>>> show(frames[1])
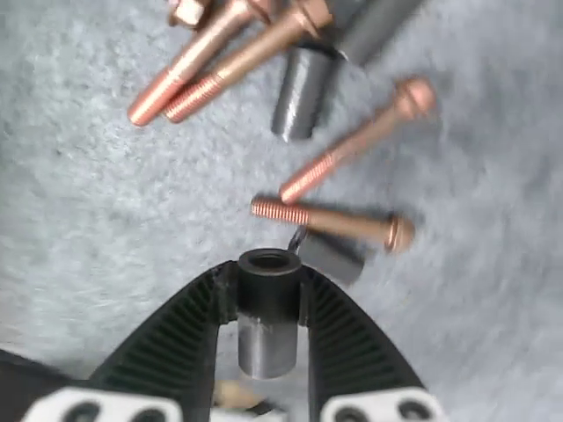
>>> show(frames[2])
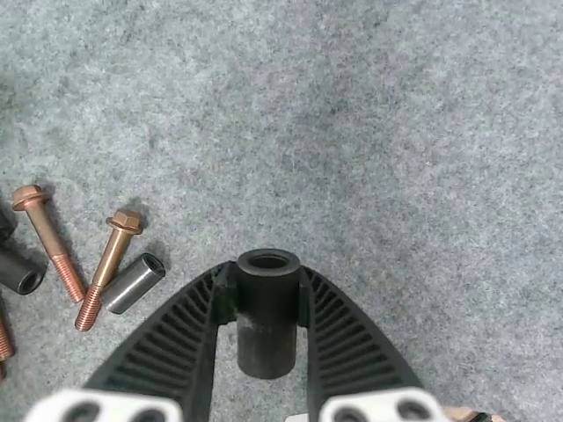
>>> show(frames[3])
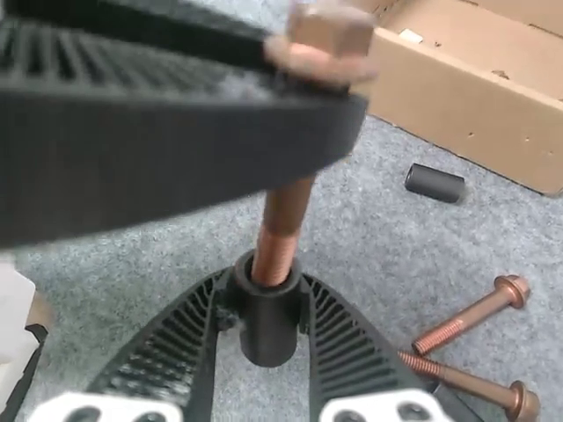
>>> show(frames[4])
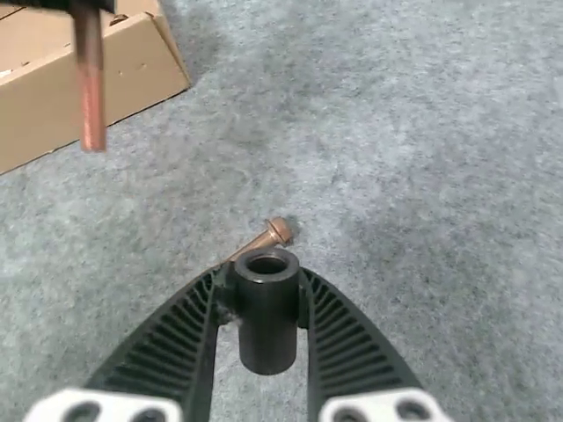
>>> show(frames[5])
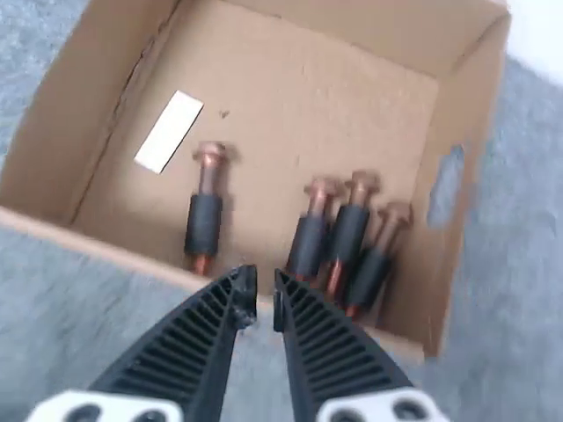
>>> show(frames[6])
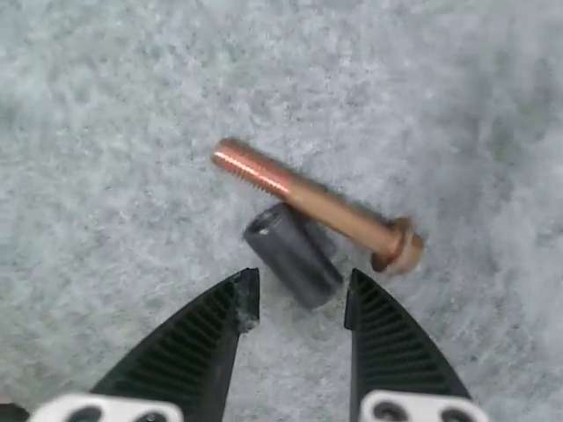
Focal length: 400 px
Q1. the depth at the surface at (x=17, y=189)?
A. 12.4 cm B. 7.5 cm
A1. A. 12.4 cm

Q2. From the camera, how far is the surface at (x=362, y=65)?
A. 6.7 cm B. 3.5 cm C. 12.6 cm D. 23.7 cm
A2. C. 12.6 cm

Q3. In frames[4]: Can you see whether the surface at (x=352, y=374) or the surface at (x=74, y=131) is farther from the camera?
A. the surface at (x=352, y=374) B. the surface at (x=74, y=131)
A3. B. the surface at (x=74, y=131)

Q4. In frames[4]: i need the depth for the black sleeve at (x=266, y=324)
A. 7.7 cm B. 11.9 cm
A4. B. 11.9 cm

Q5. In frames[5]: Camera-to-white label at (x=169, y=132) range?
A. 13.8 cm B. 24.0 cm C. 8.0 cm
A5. B. 24.0 cm

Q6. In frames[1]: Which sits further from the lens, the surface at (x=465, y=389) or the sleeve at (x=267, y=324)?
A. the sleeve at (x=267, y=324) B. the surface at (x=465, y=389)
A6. B. the surface at (x=465, y=389)

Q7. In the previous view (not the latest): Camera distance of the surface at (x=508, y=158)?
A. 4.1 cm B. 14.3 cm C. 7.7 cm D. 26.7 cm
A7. D. 26.7 cm

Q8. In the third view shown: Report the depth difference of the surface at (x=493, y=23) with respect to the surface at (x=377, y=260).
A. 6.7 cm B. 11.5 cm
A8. B. 11.5 cm

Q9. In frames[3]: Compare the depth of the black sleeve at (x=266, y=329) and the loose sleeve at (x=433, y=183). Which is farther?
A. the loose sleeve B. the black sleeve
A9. A. the loose sleeve

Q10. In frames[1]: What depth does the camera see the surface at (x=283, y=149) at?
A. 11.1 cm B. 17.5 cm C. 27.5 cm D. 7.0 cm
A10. B. 17.5 cm

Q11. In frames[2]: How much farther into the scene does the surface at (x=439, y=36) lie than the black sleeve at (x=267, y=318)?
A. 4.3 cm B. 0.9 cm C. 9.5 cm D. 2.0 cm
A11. C. 9.5 cm

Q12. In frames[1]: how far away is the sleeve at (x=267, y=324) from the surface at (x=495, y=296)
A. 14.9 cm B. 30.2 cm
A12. A. 14.9 cm

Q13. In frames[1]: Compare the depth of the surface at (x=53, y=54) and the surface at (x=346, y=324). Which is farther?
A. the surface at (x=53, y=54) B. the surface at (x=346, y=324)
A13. A. the surface at (x=53, y=54)

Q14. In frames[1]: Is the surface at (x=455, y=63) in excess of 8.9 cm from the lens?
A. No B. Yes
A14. B. Yes

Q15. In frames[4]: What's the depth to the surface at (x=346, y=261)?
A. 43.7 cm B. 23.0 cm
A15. B. 23.0 cm

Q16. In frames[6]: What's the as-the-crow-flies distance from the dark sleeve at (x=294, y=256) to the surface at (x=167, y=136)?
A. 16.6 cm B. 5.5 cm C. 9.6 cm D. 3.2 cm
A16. B. 5.5 cm

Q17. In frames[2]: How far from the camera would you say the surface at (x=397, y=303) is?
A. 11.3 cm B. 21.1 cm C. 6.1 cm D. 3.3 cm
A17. B. 21.1 cm

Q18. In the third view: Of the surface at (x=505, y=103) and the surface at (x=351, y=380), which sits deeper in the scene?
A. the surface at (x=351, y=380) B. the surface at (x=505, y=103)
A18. B. the surface at (x=505, y=103)

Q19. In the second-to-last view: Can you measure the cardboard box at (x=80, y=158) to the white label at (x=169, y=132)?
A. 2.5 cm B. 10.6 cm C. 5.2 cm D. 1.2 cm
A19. C. 5.2 cm

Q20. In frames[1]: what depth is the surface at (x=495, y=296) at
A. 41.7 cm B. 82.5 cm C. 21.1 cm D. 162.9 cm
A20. C. 21.1 cm

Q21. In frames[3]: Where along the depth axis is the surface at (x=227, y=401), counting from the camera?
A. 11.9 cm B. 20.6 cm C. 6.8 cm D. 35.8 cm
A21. B. 20.6 cm

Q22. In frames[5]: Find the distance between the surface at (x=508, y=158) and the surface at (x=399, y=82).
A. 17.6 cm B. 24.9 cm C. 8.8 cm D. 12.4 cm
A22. C. 8.8 cm

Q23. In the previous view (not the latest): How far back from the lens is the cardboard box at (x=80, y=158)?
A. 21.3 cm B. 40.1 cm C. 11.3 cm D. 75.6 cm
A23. A. 21.3 cm

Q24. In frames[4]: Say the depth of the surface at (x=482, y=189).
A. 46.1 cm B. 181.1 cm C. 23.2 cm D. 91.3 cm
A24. C. 23.2 cm

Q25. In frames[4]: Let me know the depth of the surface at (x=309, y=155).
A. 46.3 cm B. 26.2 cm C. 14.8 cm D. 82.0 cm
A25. B. 26.2 cm

